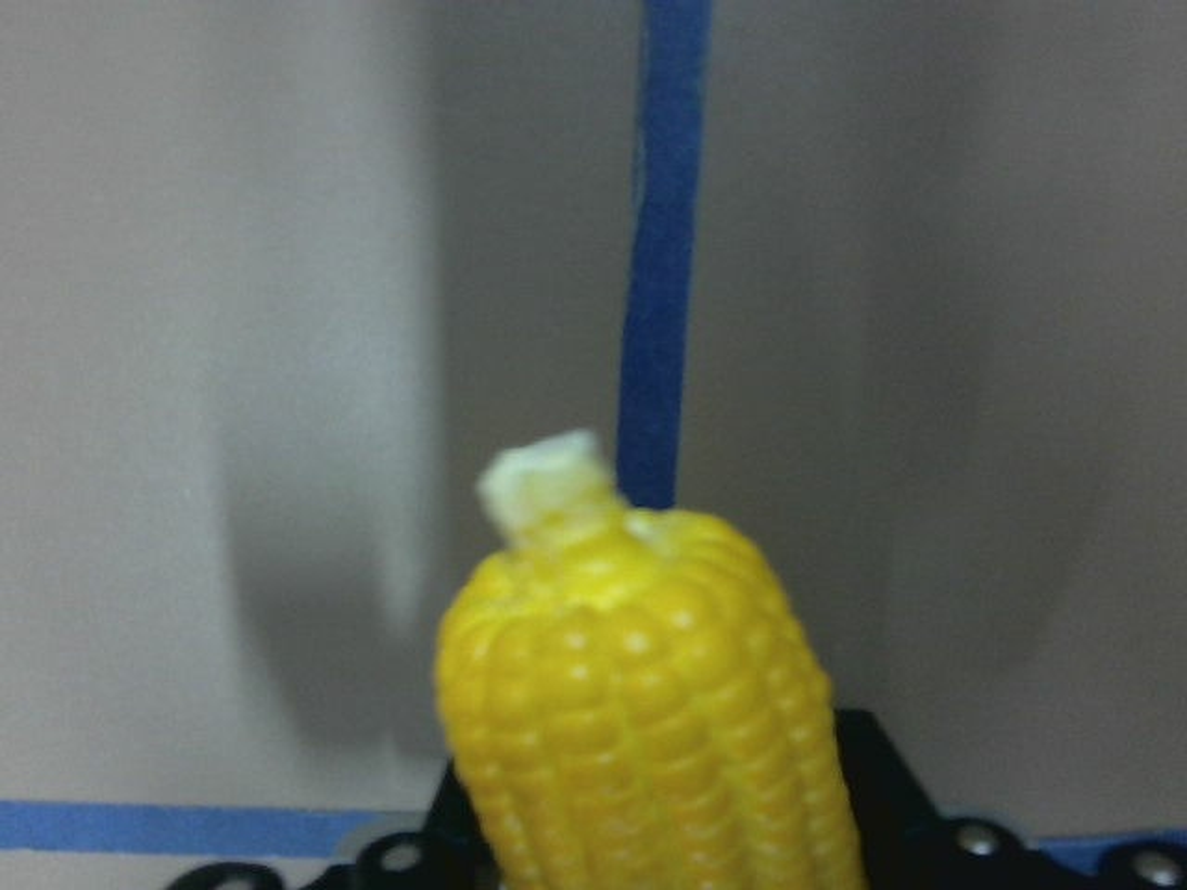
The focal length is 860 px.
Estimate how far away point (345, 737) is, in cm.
14.9
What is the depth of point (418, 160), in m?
0.129
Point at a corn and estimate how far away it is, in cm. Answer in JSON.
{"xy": [633, 686], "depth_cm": 10.4}
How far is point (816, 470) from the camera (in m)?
0.142
